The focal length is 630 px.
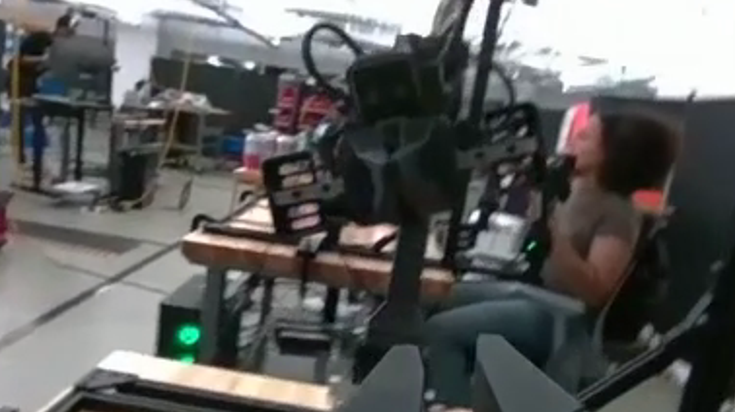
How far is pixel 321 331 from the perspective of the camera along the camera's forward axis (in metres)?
2.869

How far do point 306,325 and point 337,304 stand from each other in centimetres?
26.6

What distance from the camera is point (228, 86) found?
18.331ft

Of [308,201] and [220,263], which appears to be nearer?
[308,201]

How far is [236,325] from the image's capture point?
2174 millimetres

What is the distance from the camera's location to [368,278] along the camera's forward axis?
1794mm

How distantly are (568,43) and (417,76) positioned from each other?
4.922 m

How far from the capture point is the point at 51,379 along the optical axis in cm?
261.1

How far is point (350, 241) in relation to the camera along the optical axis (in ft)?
6.564

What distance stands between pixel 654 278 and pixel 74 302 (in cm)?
306.0

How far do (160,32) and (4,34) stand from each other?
1.230 metres

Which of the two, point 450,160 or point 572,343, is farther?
point 572,343

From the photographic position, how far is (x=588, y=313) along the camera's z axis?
2.041 metres

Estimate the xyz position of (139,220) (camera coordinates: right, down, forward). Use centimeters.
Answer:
(-198.5, 13.2, 546.1)

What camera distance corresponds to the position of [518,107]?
0.419 metres

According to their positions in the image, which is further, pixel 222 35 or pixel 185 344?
pixel 222 35

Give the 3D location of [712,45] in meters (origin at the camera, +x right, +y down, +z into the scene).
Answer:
(2.549, -1.177, 4.761)

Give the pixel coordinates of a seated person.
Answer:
(592,220)
